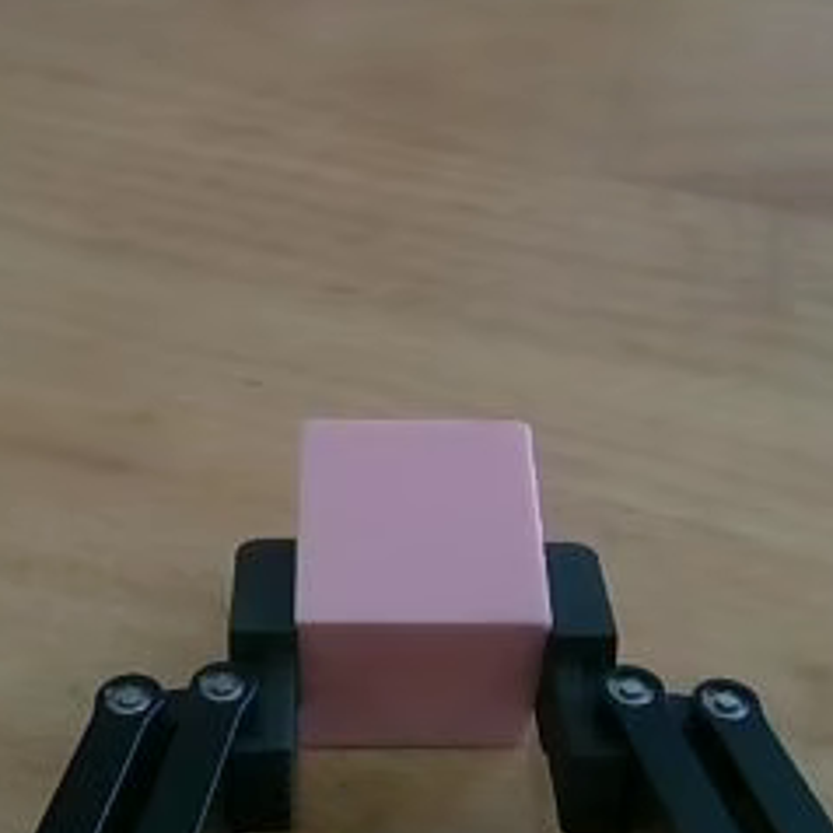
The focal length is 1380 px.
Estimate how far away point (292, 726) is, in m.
0.146
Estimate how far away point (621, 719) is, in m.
0.144
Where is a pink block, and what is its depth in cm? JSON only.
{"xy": [421, 596], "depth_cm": 15.8}
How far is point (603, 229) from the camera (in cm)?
25.3
